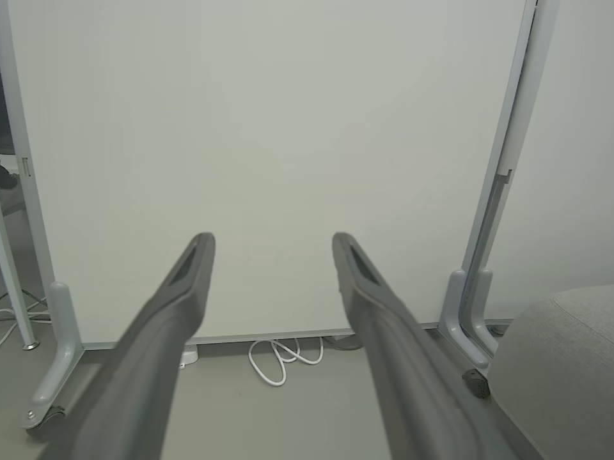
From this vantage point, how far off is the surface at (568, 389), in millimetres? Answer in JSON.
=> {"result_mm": 482}
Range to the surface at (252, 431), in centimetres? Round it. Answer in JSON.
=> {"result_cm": 64}
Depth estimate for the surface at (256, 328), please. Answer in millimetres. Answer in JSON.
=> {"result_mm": 791}
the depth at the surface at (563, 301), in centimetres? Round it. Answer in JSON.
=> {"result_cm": 56}
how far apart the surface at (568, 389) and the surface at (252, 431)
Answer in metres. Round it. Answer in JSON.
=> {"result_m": 0.55}
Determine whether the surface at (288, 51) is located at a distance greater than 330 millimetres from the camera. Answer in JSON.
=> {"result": true}
